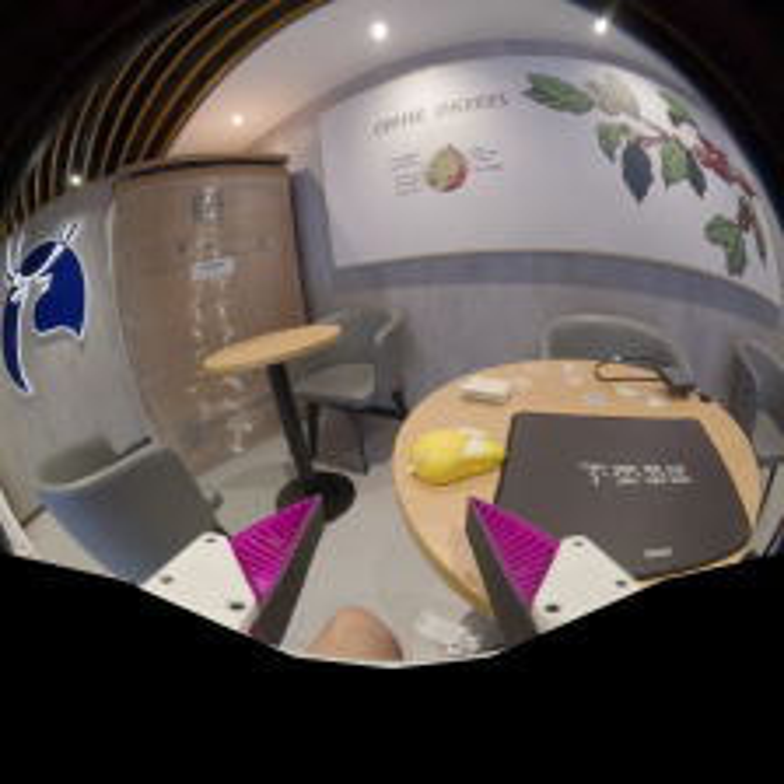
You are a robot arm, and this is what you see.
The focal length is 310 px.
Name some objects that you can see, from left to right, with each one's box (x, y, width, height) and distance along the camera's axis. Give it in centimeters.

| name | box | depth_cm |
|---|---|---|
| large cardboard box | [112, 158, 192, 314] | 137.0 |
| small round wooden table | [203, 326, 154, 196] | 93.4 |
| gray chair | [287, 308, 119, 164] | 176.5 |
| small round wooden table | [392, 360, 368, 256] | 24.2 |
| yellow plastic bag | [410, 427, 94, 56] | 27.7 |
| small white box | [462, 378, 49, 28] | 42.8 |
| gray chair | [542, 315, 148, 56] | 102.3 |

